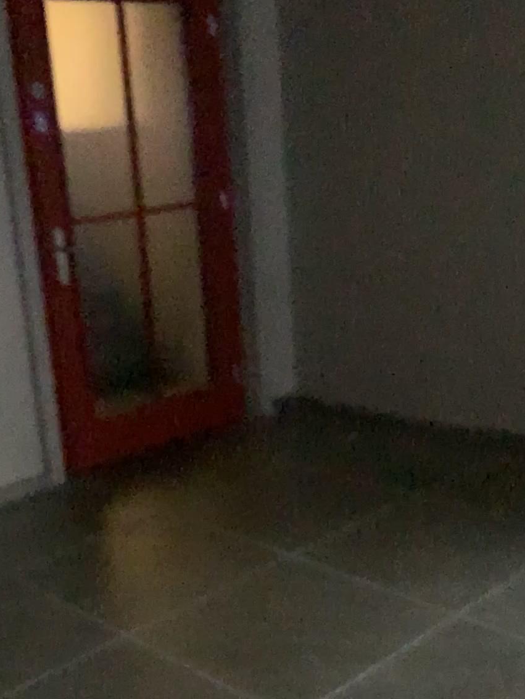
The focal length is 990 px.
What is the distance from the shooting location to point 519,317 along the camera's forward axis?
4241mm

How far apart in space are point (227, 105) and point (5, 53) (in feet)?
3.94

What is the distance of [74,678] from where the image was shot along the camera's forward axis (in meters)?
2.65

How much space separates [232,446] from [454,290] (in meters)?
1.22

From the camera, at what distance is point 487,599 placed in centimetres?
299

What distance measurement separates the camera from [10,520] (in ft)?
12.5

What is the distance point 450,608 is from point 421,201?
2.11m

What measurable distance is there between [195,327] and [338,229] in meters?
0.85

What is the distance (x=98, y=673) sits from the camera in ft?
8.76

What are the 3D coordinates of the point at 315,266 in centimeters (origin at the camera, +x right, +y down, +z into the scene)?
(26, -41, 504)

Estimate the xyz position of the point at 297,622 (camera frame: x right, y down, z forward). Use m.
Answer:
(0.10, 0.81, 2.91)

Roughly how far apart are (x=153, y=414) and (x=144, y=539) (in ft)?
3.84

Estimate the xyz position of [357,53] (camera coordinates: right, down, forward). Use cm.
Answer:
(42, -132, 458)

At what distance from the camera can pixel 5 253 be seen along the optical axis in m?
4.02

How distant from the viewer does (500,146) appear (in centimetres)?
416

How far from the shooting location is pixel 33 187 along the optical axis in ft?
13.4

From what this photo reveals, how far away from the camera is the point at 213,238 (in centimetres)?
487
